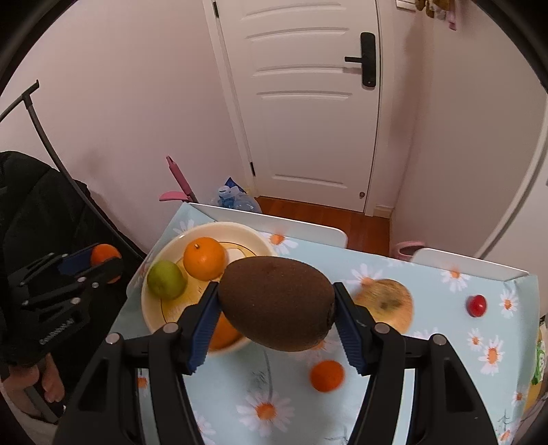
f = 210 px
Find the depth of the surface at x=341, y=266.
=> Roughly 270mm.
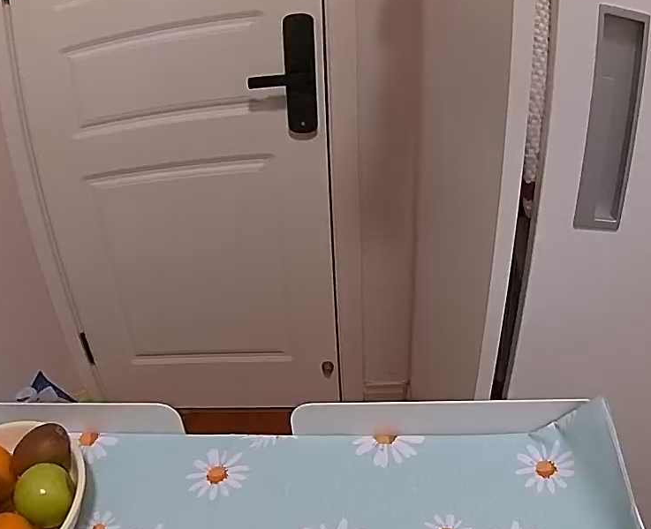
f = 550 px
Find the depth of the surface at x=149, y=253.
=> Roughly 1353mm.
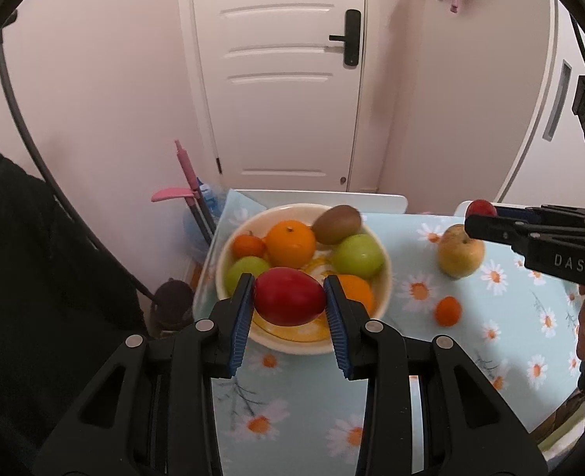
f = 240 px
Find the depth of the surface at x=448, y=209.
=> Roughly 618mm.
